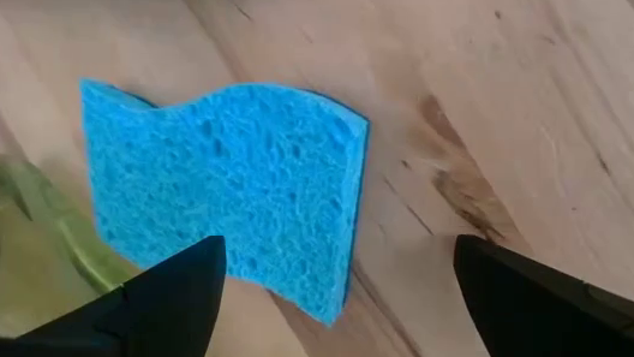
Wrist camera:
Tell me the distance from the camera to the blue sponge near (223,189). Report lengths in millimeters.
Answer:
122 mm.
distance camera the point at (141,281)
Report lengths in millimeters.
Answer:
74 mm.
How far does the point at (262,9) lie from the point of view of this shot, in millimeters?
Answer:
119 mm.
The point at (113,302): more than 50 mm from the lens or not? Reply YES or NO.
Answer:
YES.
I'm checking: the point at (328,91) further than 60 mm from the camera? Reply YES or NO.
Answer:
YES.
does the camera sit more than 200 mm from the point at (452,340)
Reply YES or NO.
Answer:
NO.
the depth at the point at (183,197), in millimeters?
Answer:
130 mm.
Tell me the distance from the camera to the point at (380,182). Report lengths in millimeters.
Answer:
116 mm.
